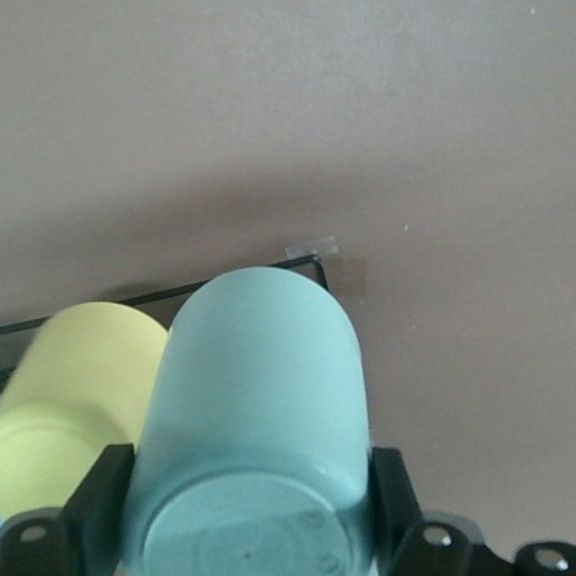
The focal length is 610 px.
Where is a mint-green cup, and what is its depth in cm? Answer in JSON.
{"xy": [249, 520], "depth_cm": 12.6}
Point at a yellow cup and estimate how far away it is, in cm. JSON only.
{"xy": [75, 398], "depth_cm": 22.8}
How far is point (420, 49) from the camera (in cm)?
33.3
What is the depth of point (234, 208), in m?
0.352
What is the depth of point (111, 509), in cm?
13.4
